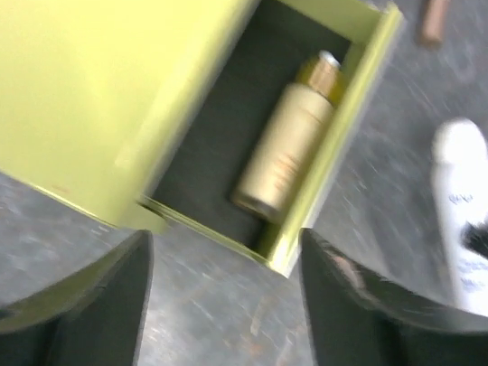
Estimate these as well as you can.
Q1. Which side of the beige gold-capped bottle at <312, 94>, right or left as the camera sees it, would you poke so that it slides closer to the white tube?
A) left B) right
A1. A)

Q2. When the white tube is spotted after the beige gold-capped bottle at <312, 94> during a straight side-to-side glance across the photo, toward which side, right or left, is the glance moving?
A) left B) right
A2. B)

Q3. Does the part of the drawer at <115, 109> lie within pixel columns 0 to width / 2?
A) yes B) no
A3. A)

